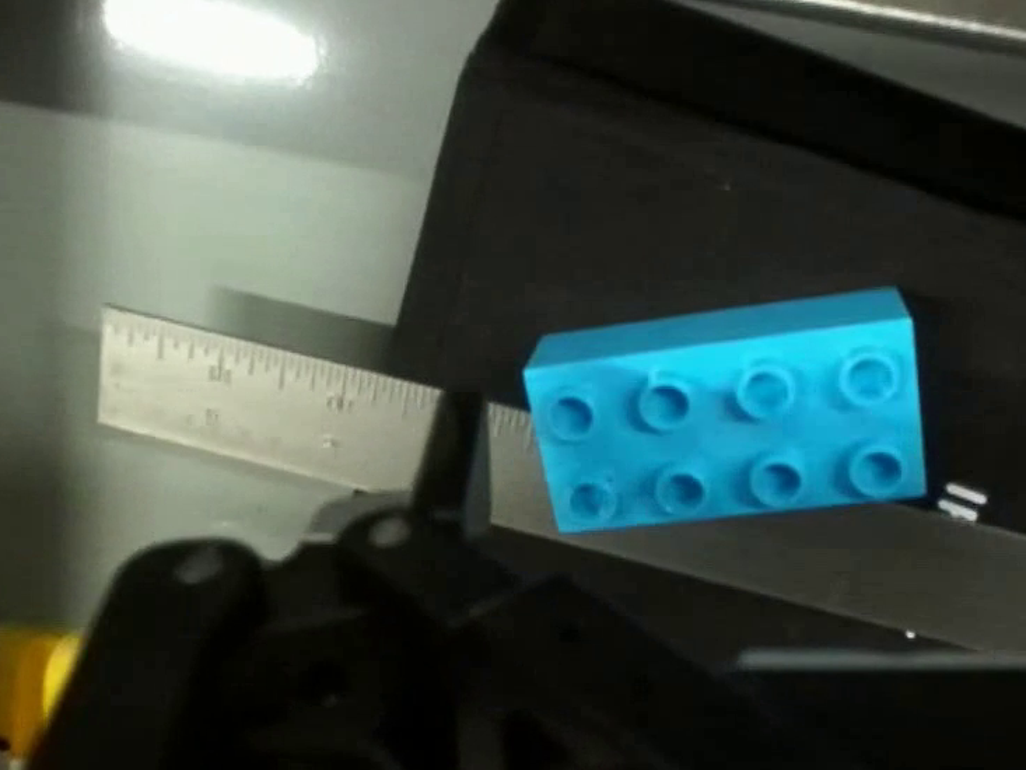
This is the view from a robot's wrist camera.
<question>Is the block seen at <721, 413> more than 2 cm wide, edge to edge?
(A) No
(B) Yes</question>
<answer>(B) Yes</answer>
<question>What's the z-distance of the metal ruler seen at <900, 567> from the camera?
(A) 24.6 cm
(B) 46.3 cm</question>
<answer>(A) 24.6 cm</answer>
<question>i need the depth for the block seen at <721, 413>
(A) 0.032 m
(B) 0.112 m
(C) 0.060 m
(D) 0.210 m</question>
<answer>(D) 0.210 m</answer>
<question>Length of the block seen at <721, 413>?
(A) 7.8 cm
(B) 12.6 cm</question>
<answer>(A) 7.8 cm</answer>
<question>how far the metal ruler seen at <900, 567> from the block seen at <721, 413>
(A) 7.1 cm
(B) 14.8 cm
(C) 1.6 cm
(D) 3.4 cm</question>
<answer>(A) 7.1 cm</answer>
